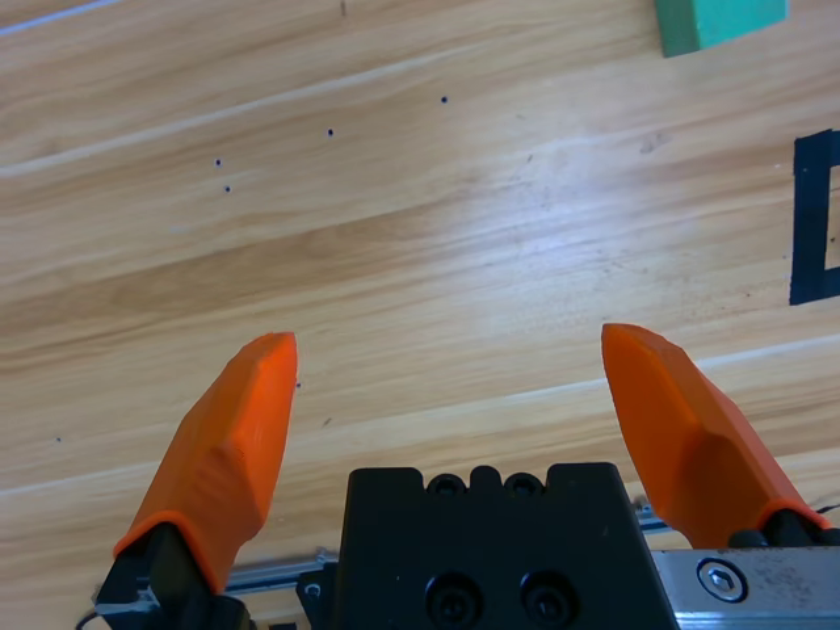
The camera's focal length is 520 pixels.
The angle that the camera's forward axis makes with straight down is 21°.
